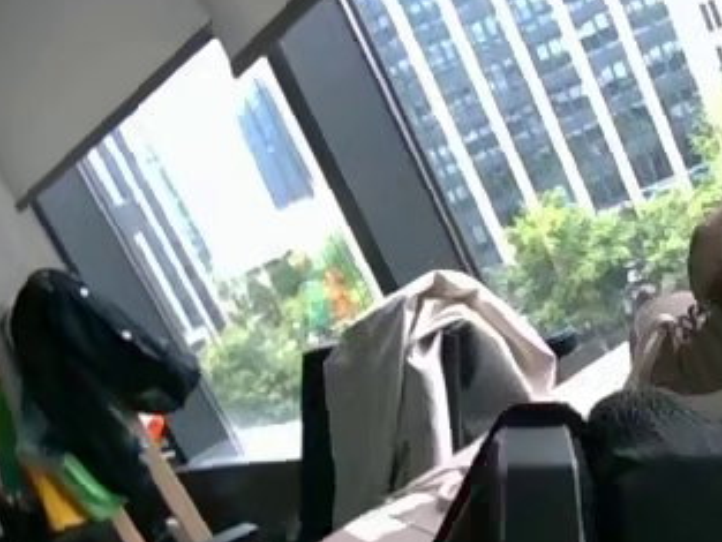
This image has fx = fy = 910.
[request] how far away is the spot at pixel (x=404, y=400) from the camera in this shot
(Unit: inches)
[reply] around 38 in
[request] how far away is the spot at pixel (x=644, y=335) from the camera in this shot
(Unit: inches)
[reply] around 22 in
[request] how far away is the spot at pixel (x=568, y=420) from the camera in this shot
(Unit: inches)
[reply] around 3 in
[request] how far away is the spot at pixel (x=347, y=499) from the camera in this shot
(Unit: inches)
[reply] around 40 in
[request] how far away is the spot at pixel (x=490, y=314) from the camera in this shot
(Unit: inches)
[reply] around 40 in
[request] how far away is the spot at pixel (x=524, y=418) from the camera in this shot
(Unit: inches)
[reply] around 3 in
